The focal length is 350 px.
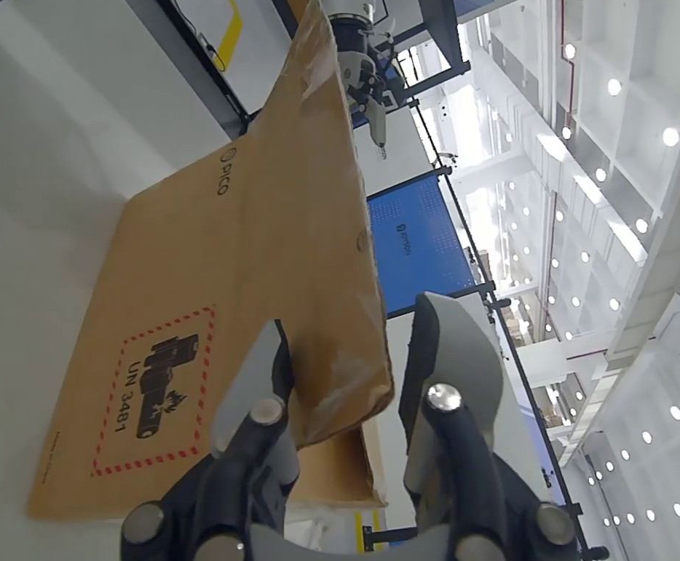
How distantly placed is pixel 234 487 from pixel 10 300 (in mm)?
293

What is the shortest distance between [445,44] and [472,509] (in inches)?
42.36

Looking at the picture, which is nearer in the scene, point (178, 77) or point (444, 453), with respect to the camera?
point (444, 453)

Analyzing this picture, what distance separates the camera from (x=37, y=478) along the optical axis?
22.9 cm

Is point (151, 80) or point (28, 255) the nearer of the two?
point (28, 255)

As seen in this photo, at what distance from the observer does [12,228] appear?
0.273 meters

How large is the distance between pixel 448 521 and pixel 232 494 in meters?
0.041

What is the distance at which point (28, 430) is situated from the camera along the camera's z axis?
236 millimetres

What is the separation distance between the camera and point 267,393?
0.306ft

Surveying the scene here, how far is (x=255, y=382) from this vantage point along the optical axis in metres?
0.098

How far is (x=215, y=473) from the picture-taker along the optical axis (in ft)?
0.224

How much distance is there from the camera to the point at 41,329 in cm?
26.8

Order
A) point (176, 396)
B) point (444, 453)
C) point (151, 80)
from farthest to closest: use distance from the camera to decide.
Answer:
point (151, 80), point (176, 396), point (444, 453)

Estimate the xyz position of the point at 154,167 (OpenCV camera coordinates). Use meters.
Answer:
(-0.228, -0.133, 0.442)

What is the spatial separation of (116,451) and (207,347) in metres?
0.083

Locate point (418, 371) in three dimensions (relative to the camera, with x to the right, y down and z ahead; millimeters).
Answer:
(21, 27, 96)

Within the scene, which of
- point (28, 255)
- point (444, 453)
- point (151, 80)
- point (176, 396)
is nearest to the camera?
point (444, 453)

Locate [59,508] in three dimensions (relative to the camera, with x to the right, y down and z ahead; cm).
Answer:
(-17.5, 14.2, 20.7)

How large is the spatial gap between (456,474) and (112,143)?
465mm

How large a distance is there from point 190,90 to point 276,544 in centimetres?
65.9

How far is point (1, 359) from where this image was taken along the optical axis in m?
0.239

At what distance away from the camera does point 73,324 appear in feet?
0.956
